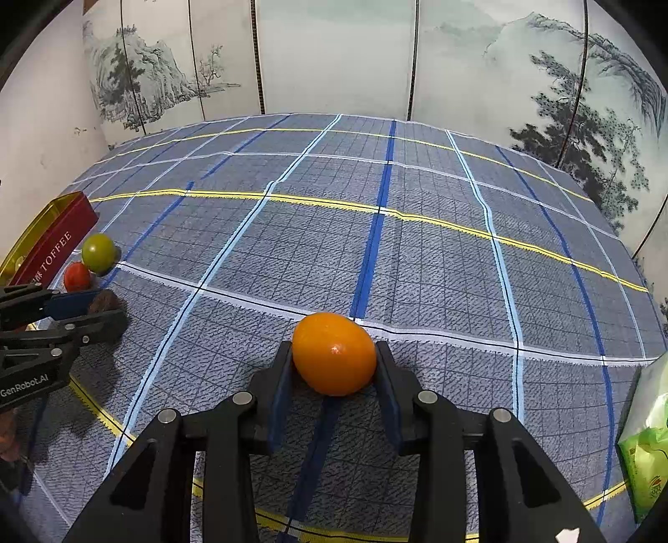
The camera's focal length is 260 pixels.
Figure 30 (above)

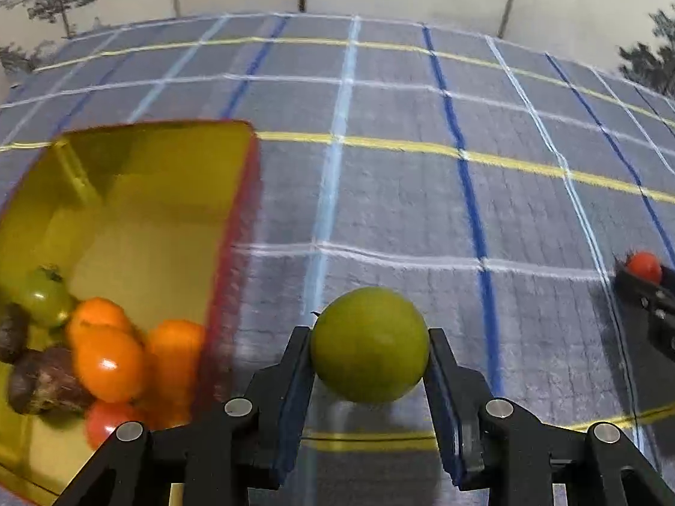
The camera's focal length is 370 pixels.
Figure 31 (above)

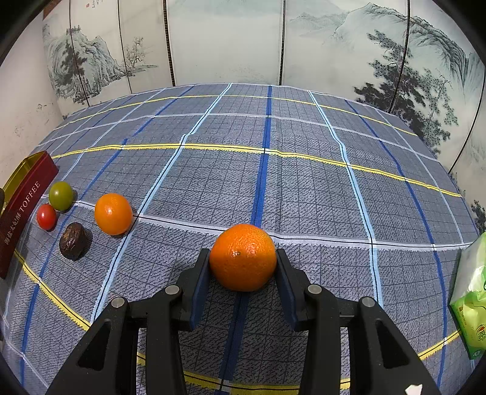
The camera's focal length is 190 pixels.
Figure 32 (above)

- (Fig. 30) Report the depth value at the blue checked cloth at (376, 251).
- around 17.4cm
